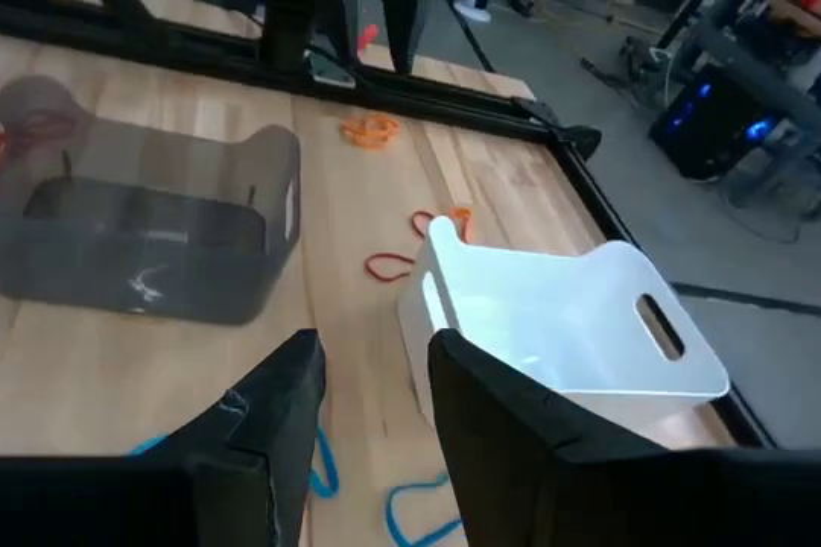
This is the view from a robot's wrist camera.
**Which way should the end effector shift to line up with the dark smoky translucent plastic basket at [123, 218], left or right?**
That's left.

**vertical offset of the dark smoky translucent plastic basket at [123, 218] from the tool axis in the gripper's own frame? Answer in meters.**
The gripper should go 0.04 m down.

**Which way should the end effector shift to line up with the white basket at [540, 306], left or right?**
That's right.

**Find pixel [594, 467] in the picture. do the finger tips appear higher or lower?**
The finger tips are higher in the picture.

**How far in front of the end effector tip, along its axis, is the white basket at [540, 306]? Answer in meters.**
Roughly 0.30 m.

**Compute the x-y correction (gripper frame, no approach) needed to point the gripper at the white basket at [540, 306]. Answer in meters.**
It's 0.17 m right and 0.13 m down.

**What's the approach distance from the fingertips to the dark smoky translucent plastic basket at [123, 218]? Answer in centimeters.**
Estimated 27 cm.

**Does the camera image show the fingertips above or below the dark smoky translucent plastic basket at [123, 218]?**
The fingertips appear below the dark smoky translucent plastic basket at [123, 218] in the camera image.

